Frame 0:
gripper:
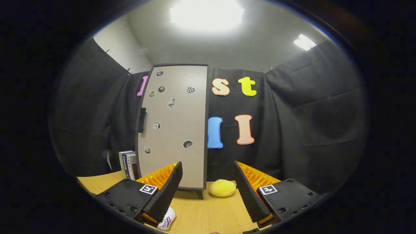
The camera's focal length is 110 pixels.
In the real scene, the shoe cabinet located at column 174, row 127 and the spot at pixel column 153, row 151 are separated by 190 mm, point to point.
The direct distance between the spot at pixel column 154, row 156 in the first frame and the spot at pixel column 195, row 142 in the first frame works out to 242 mm.
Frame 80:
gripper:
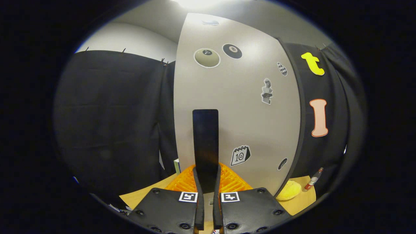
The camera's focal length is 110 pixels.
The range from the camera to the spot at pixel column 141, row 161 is 640 mm.
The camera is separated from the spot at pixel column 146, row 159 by 670 mm.
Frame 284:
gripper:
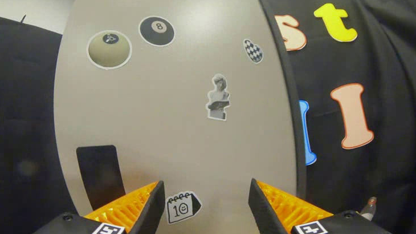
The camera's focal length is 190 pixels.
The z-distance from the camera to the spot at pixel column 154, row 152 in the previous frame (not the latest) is 738 mm.
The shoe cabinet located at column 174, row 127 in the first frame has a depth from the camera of 508 mm.
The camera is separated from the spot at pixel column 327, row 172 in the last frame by 589 mm.
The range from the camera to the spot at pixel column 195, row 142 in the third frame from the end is 507 mm.
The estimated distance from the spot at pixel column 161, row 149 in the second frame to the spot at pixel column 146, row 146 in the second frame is 132 mm.
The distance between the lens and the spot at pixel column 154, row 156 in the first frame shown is 470 mm.
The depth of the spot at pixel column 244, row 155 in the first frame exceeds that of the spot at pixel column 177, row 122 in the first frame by 449 mm.
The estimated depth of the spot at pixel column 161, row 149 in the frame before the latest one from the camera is 779 mm.
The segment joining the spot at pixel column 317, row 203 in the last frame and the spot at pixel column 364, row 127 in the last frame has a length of 393 mm.
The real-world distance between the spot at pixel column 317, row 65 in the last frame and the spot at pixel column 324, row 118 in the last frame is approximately 246 mm.
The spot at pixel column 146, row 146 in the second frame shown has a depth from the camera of 699 mm.
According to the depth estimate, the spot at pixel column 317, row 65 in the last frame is 635 mm from the camera.
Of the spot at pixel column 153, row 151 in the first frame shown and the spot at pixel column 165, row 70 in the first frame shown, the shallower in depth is the spot at pixel column 153, row 151 in the first frame shown.
